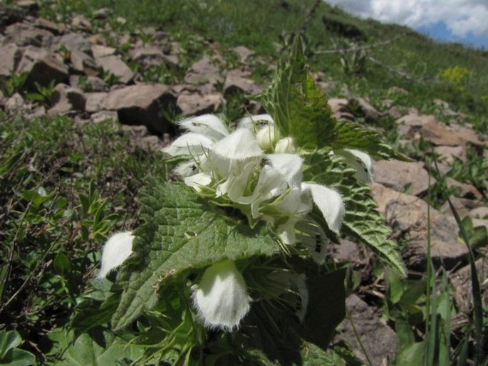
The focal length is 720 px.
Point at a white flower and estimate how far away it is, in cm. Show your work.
Pixel: (221, 296)
Edges: (221, 262), (223, 330)
Size in the image = √((223 − 221)² + (330 − 262)²) = 68 px
Real size ≈ 1.5 cm
Distance from the camera = focal length × real size ÷ size in the image = 720 × 1.5 ÷ 68 = 15.9 cm
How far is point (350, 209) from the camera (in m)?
0.167
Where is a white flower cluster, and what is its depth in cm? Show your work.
Pixel: (253, 191)
Edges: (199, 315), (281, 136)
Size in the image = √((281 − 199)² + (315 − 136)²) = 197 px
Real size ≈ 4.5 cm
Distance from the camera = focal length × real size ÷ size in the image = 720 × 4.5 ÷ 197 = 16.4 cm
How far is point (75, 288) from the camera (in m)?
0.212
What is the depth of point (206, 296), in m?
0.154
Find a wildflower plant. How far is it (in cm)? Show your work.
Pixel: (245, 238)
Edges: (131, 355), (350, 124)
Size in the image = √((350 − 131)² + (355 − 124)²) = 318 px
Real size ≈ 7.4 cm
Distance from the camera = focal length × real size ÷ size in the image = 720 × 7.4 ÷ 318 = 16.8 cm
